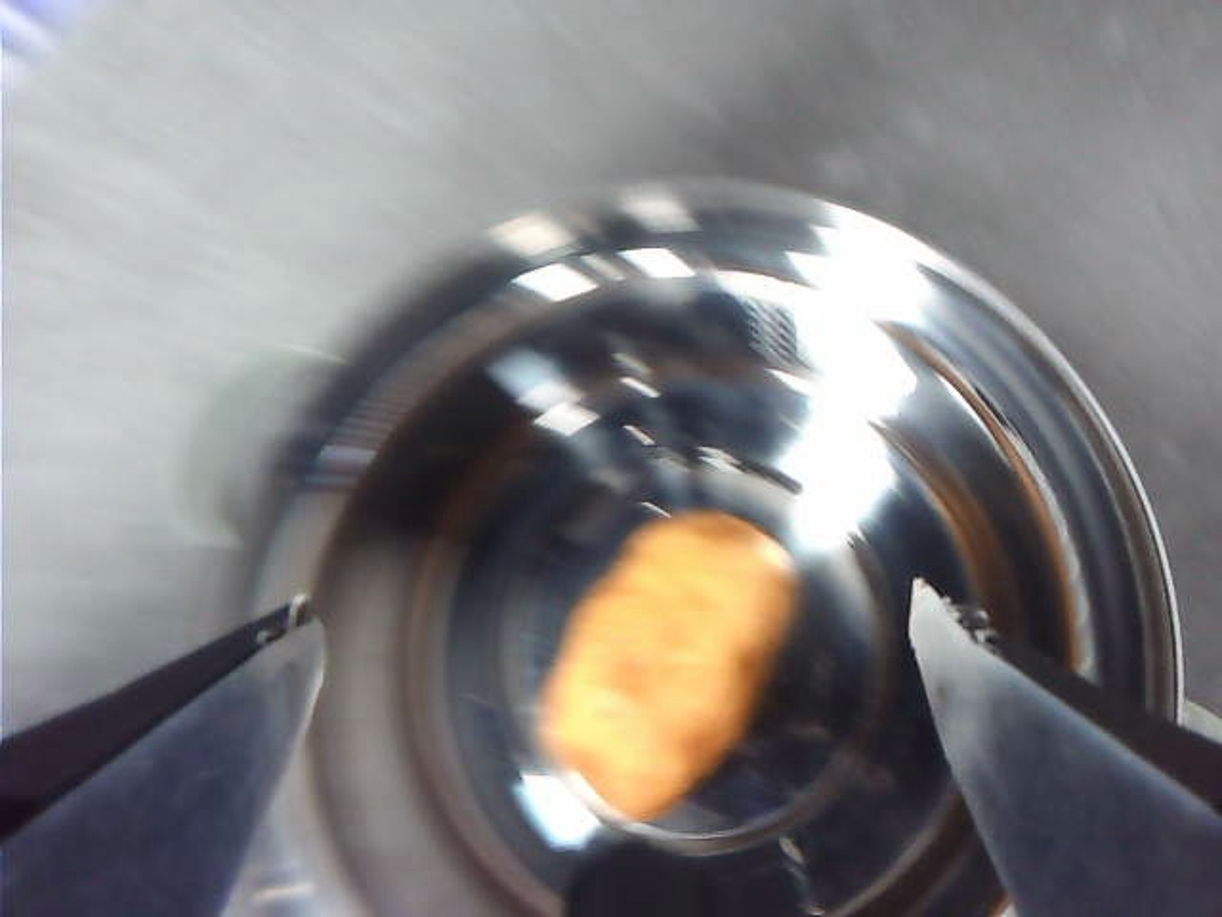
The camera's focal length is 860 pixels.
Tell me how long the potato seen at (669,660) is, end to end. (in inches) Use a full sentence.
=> Lengthwise, the potato seen at (669,660) comes in at around 3.6 inches.
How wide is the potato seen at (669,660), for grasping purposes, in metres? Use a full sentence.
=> To grasp the potato seen at (669,660), the gripper must open about 0.059 metres.
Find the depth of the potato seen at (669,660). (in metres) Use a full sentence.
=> In this image, the depth of the potato seen at (669,660) is roughly 0.237 metres.
